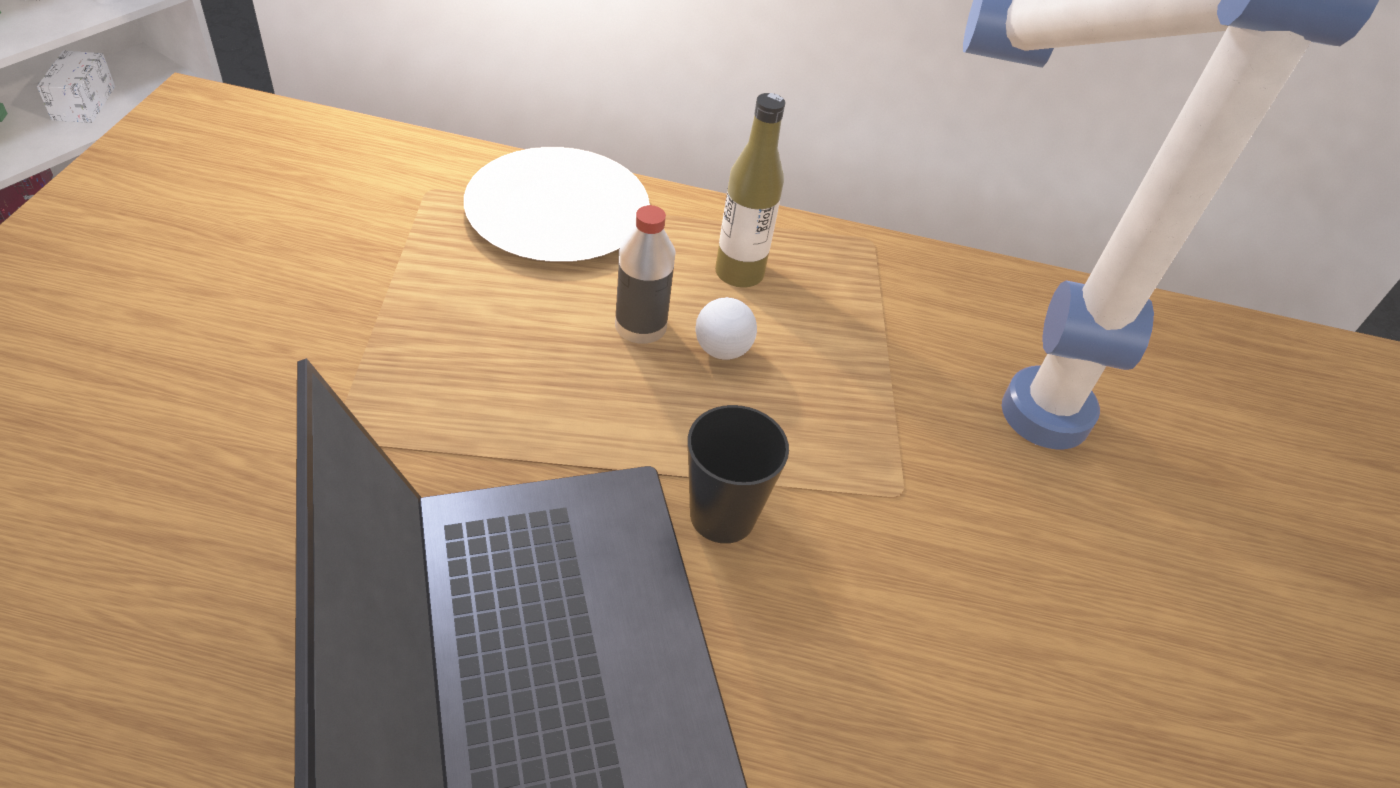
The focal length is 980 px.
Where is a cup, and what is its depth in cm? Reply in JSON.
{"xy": [736, 458], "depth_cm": 93.2}
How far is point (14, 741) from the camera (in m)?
0.737
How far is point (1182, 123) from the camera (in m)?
0.793
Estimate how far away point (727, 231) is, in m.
1.118
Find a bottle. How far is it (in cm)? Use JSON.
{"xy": [645, 278], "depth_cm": 101.3}
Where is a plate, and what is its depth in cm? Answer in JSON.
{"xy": [554, 203], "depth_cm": 122.4}
